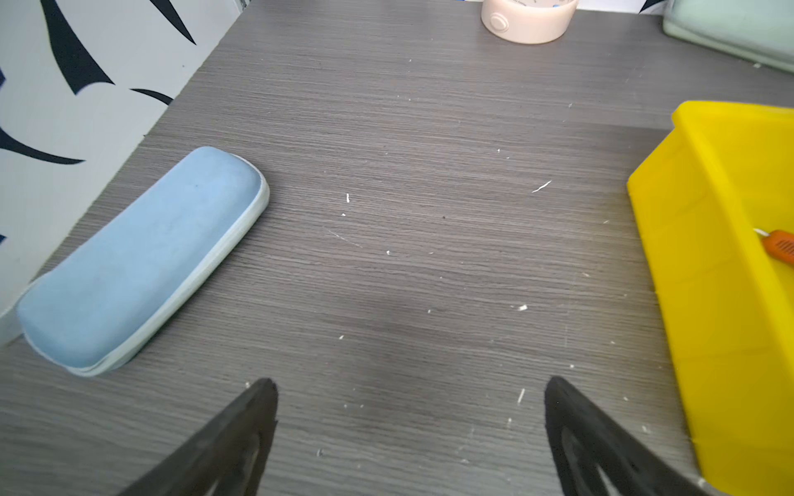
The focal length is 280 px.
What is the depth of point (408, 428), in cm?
18.1
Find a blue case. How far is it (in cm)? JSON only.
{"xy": [92, 311], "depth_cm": 18.6}
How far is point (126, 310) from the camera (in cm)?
19.0
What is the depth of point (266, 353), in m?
0.203
